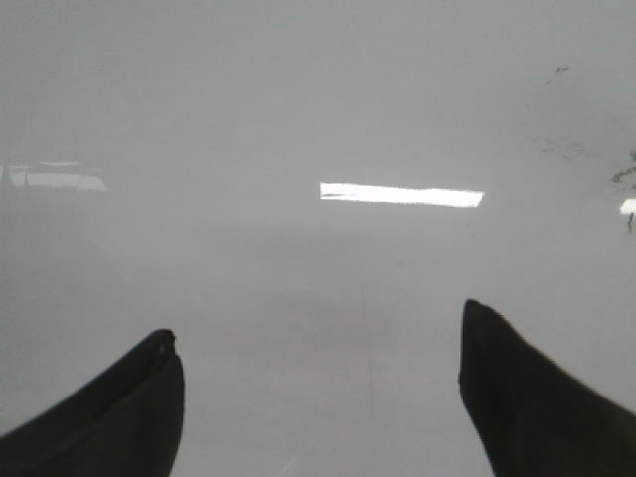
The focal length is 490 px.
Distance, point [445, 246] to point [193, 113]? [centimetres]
21.4 cm.
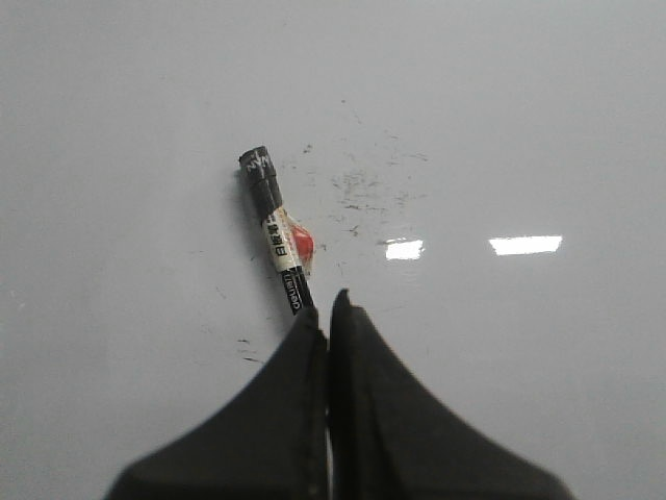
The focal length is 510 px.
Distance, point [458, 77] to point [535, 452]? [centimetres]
25.4 cm.
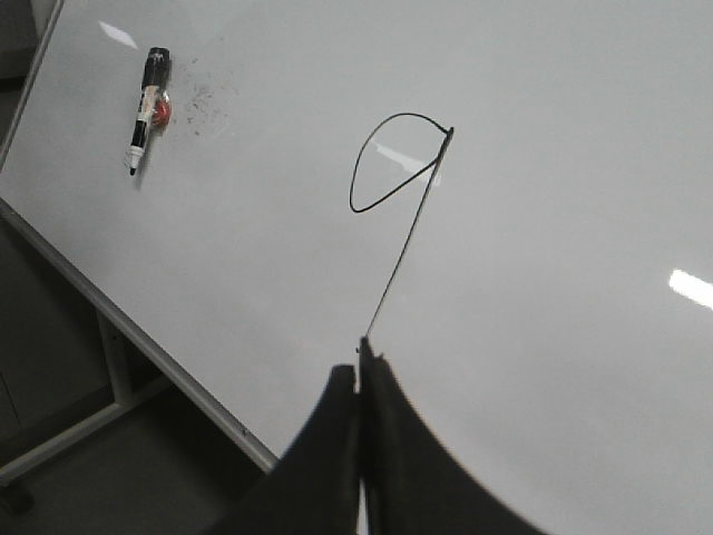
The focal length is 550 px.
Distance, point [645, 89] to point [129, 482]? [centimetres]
131.2 cm.
